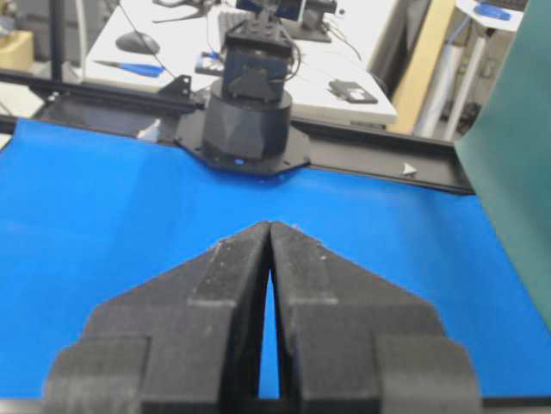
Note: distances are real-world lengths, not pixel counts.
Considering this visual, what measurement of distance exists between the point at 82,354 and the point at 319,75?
1263 millimetres

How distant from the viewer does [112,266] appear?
1.883 feet

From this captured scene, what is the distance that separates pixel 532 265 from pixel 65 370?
27.39 inches

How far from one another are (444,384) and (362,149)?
2.793 feet

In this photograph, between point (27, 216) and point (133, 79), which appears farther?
point (133, 79)

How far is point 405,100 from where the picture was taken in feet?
7.969

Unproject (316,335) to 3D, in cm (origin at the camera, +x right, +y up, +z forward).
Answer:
(0.7, -1.8, 8.4)

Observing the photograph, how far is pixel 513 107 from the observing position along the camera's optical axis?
81.0 centimetres

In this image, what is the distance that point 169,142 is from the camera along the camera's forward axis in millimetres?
807

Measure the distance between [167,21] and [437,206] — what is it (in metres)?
0.913

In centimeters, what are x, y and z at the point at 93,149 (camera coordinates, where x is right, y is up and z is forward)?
(-24.1, 8.7, 75.5)

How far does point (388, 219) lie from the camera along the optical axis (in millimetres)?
748

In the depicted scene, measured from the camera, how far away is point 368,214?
2.457 ft

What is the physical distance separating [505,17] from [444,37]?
0.835 ft

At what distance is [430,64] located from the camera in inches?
93.33

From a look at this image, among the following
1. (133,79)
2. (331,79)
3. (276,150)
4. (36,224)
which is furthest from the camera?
(331,79)

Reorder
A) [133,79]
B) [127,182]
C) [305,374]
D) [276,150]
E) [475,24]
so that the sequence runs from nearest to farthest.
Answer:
1. [305,374]
2. [127,182]
3. [276,150]
4. [133,79]
5. [475,24]

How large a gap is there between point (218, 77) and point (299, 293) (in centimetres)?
110.4

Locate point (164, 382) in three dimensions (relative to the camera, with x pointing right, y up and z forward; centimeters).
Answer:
(-1.5, -2.3, 7.8)

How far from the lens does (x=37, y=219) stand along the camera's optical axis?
0.613m

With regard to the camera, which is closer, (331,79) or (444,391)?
(444,391)

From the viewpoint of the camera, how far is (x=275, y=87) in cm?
76.7

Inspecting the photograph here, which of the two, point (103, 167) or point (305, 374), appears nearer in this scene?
point (305, 374)
